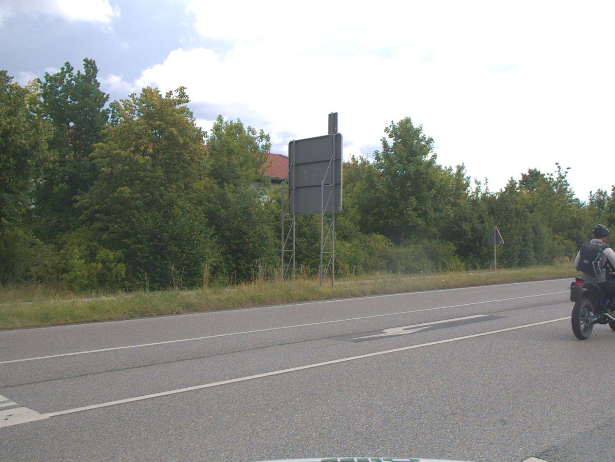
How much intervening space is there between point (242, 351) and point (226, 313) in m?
5.64

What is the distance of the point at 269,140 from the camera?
110 feet

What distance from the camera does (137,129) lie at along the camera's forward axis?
23.5 m

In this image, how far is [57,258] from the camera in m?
23.4

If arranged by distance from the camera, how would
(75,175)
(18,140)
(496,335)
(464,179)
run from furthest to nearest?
(464,179), (75,175), (18,140), (496,335)

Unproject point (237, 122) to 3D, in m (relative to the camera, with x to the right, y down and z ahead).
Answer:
(-3.69, -5.44, 32.92)

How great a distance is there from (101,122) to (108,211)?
4.28m

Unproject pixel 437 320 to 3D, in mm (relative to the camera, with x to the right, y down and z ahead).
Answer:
(2655, 1721, 12514)

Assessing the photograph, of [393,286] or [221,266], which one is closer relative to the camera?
[393,286]

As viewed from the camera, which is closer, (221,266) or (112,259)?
(112,259)

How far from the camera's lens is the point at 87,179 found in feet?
92.4

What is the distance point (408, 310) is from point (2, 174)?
13377 mm

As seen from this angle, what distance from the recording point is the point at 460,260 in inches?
1383

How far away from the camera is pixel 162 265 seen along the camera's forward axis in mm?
22415

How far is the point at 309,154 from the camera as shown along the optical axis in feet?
68.2

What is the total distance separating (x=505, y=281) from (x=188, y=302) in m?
14.0

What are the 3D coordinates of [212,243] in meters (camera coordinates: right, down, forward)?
(-3.67, 0.46, 24.33)

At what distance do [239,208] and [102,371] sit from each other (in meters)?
17.9

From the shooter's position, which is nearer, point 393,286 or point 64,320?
point 64,320

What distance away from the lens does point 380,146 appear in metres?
35.0

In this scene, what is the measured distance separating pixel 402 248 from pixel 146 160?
14550 millimetres

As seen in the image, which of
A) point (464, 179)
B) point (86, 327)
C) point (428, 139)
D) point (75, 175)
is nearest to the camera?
point (86, 327)

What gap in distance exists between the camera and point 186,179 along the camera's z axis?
26.5m
